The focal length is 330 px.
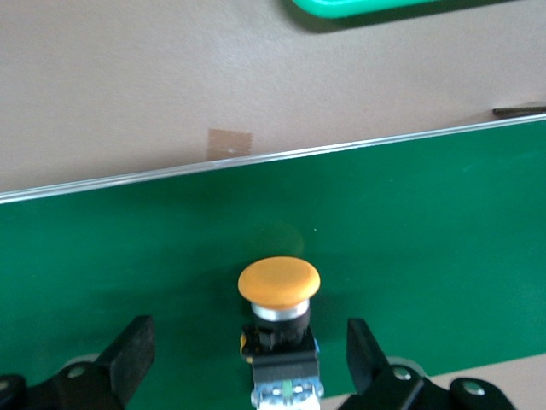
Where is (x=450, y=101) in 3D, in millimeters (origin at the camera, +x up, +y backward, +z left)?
(74, -229, -123)

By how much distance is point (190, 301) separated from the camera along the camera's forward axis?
17.1cm

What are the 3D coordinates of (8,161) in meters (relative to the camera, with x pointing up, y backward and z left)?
(0.029, -0.209, 0.170)

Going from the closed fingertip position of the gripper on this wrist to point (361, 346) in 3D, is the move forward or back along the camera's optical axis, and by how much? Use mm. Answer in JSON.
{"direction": "back", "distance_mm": 41}

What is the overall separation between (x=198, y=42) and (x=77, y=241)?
0.443 feet

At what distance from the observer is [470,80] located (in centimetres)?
22.7

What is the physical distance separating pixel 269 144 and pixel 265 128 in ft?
0.036

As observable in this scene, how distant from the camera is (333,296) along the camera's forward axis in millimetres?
181

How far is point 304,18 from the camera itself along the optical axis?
0.204m

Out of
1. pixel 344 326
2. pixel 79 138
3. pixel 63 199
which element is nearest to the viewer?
pixel 63 199

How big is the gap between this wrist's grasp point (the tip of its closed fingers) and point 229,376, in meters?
0.045

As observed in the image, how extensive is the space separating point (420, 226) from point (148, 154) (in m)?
0.172

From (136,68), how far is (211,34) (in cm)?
5.1

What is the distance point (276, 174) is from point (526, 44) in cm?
20.6

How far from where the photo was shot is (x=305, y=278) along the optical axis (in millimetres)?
158

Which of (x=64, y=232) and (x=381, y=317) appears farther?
(x=381, y=317)

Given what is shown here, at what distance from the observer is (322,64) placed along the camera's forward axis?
213mm

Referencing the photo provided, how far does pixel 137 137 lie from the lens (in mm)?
214

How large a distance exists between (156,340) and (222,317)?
0.037 m

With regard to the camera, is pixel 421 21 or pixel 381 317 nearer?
pixel 381 317

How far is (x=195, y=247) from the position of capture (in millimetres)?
165

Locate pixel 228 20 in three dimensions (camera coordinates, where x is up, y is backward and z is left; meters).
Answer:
(0.114, -0.201, 0.029)

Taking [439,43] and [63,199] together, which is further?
[439,43]

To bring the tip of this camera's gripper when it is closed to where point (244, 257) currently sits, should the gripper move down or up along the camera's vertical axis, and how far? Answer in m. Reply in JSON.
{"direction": "up", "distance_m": 0.034}

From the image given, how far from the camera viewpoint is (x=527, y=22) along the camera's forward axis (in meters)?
0.220

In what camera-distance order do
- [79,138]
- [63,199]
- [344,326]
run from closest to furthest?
[63,199]
[344,326]
[79,138]

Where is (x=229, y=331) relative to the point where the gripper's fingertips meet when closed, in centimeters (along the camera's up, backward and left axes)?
(-0.8, -1.4, 1.4)
